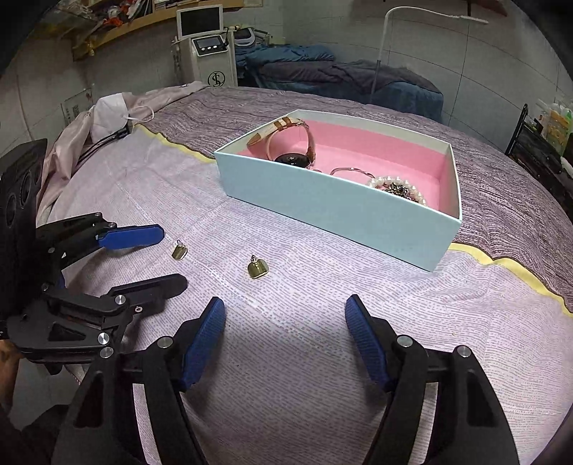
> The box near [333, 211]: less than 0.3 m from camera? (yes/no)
Yes.
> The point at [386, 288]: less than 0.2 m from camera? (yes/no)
Yes.
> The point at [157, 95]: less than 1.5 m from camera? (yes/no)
Yes.
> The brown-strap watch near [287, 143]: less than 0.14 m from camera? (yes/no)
No.
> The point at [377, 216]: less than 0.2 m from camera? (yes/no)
Yes.
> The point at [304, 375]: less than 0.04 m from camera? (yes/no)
No.
